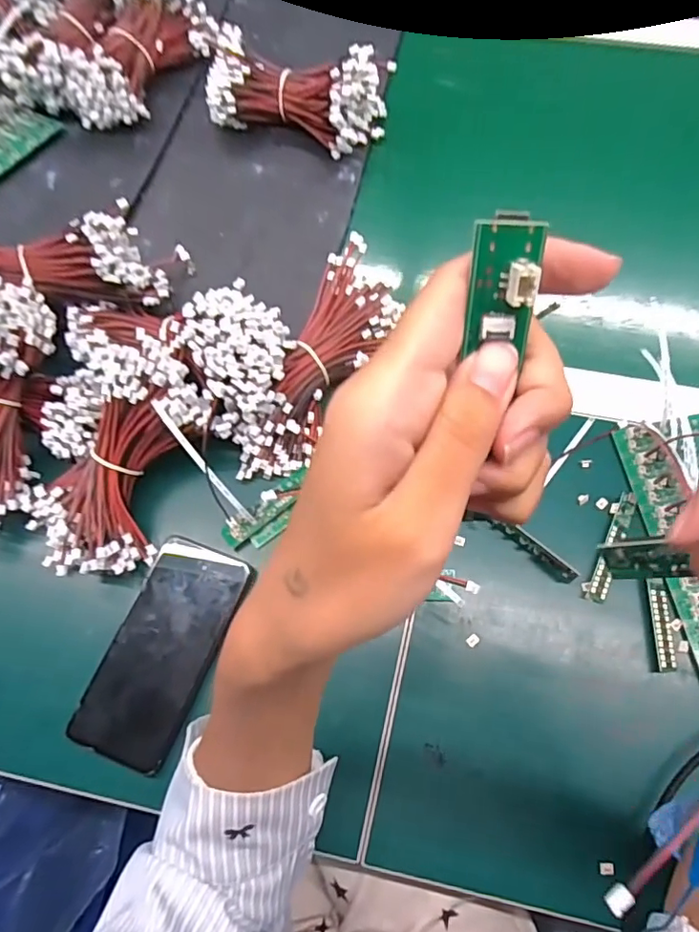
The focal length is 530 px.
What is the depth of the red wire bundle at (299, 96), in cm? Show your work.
Endpoints: (206, 78), (386, 109)
Physical size ≈ 17.3 cm
Apparent size = √((386 − 206)² + (109 − 78)²) = 183 px
Depth = focal length × physical size ÷ apparent size = 530 × 17.3 ÷ 183 = 50.1 cm
